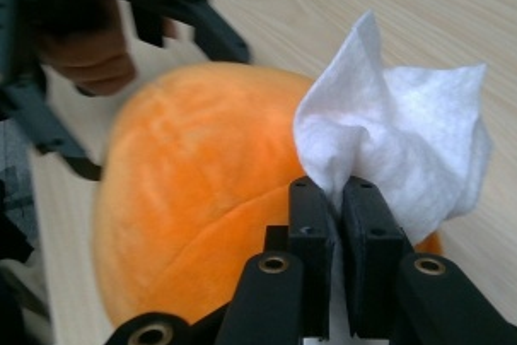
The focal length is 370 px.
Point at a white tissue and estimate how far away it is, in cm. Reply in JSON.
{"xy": [389, 130], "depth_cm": 9.8}
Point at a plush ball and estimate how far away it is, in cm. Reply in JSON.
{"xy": [202, 163], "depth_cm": 12.2}
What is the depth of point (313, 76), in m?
0.275
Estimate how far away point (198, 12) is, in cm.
16.6
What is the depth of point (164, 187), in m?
0.123
